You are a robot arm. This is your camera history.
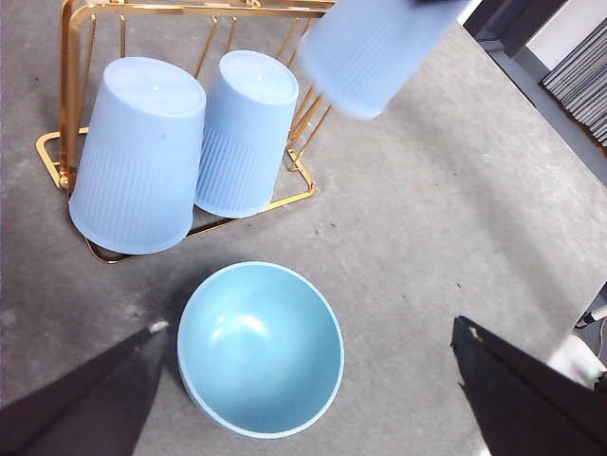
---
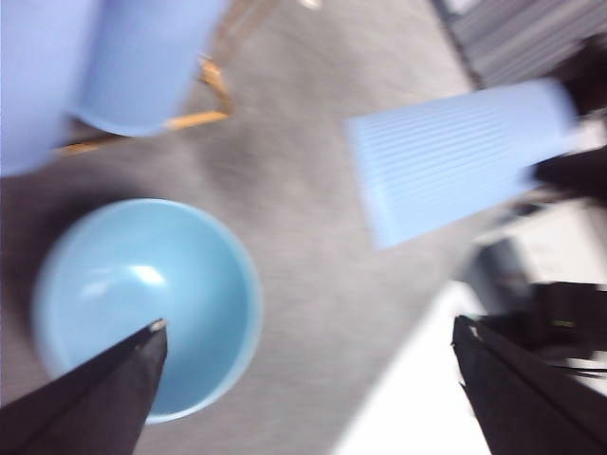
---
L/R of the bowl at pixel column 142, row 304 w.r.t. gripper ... left
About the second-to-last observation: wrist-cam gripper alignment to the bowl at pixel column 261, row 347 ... left by 4.0 cm, down by 13.6 cm
